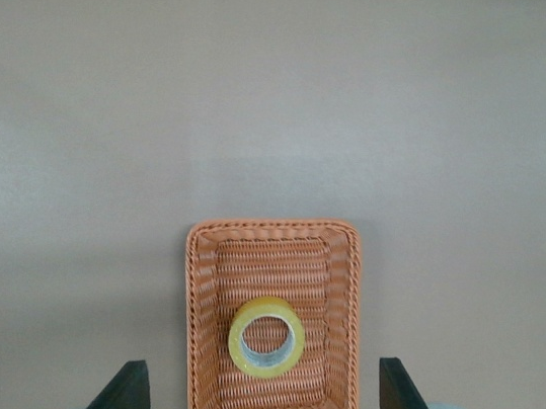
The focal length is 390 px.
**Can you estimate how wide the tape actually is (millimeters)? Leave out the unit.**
108

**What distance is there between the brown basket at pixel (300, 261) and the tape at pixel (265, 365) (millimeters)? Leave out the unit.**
162

